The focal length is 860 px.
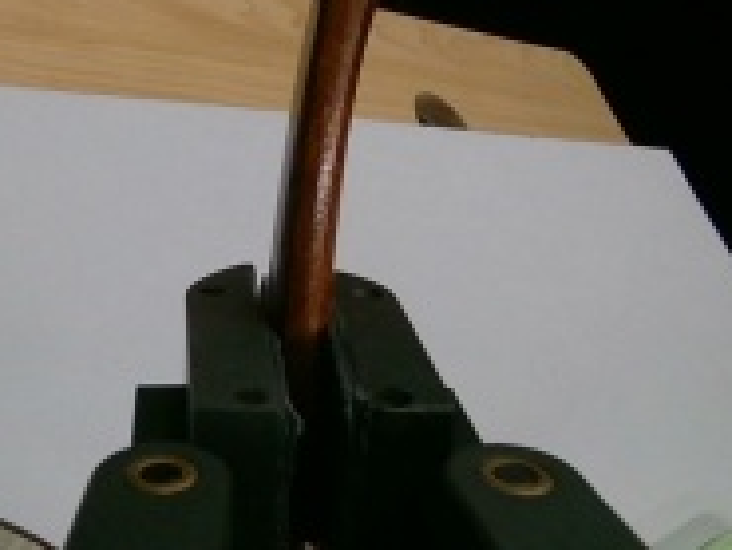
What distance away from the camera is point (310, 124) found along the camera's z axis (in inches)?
3.64

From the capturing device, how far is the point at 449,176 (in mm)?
446

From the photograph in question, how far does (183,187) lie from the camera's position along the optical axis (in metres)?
0.301

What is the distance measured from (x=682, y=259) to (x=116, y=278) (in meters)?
0.443

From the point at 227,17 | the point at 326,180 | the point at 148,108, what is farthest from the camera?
the point at 227,17

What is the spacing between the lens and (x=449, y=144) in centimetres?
46.3

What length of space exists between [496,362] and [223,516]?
336mm

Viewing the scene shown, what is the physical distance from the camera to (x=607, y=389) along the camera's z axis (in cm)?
45.1

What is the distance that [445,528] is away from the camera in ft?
0.242

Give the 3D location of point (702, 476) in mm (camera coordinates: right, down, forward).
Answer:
(169, 105, 476)

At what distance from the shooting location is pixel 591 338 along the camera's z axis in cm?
46.6

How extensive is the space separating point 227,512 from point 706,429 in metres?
0.483

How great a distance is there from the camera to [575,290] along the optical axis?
18.85 inches

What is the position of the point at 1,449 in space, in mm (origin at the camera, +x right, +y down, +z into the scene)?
(-92, 44, 204)

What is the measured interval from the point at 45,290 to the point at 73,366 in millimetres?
24

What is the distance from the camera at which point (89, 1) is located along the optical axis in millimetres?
349

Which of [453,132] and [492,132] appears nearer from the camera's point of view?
[453,132]

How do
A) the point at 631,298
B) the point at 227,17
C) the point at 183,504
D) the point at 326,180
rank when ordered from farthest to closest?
1. the point at 631,298
2. the point at 227,17
3. the point at 326,180
4. the point at 183,504

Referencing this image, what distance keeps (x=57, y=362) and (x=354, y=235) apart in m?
0.163

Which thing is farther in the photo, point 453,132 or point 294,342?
point 453,132

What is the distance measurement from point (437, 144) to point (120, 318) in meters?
0.242

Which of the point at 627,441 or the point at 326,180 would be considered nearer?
the point at 326,180

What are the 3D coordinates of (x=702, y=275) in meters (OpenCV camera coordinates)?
(0.215, 0.001, 0.616)
